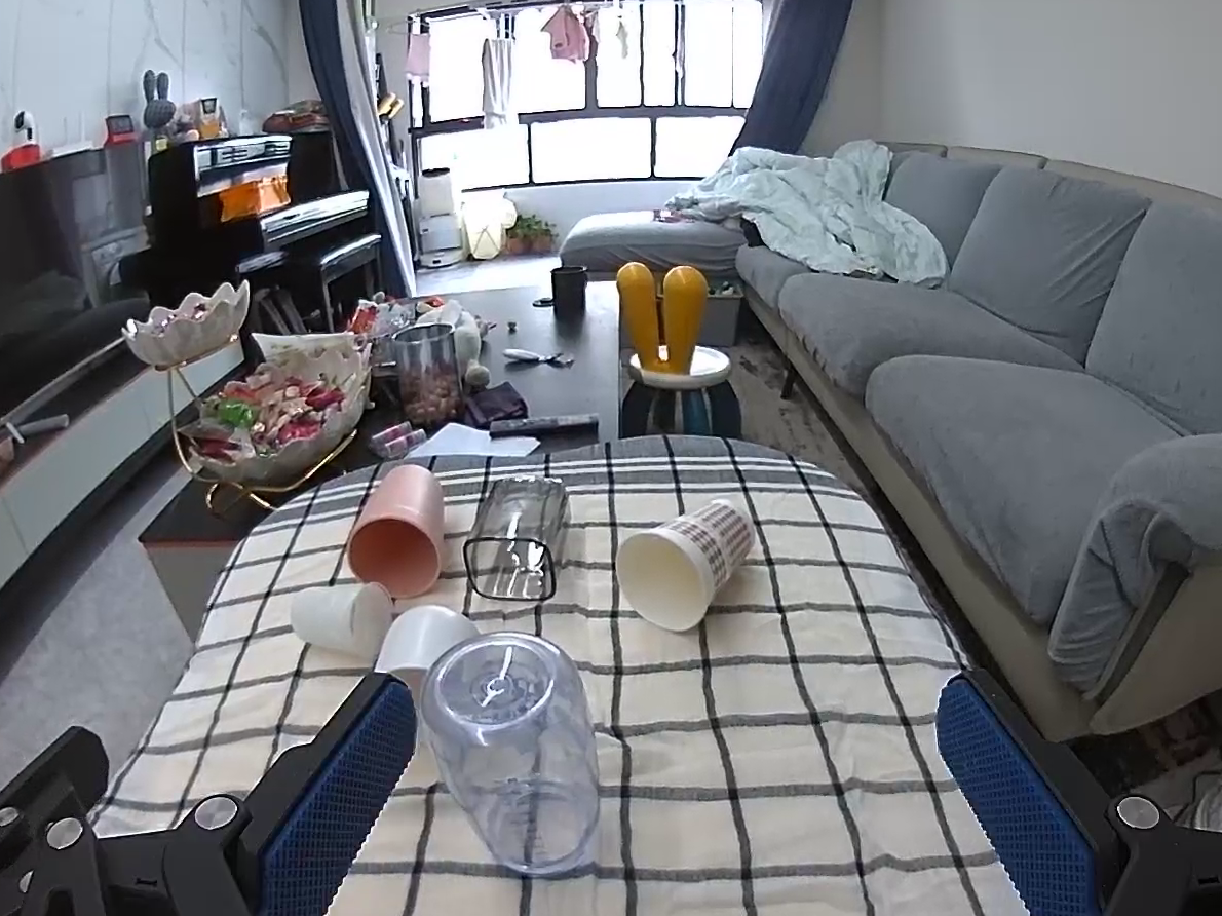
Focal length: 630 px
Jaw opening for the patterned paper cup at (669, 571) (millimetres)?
Maybe 62 mm.
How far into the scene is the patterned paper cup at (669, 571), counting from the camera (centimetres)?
The patterned paper cup at (669, 571) sits about 41.3 cm away.
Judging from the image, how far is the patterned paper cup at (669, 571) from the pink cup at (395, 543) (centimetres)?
Straight line: 21.4 cm.
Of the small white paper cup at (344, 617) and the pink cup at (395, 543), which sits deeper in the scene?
The pink cup is further.
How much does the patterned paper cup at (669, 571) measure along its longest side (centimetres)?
close to 10.1 cm
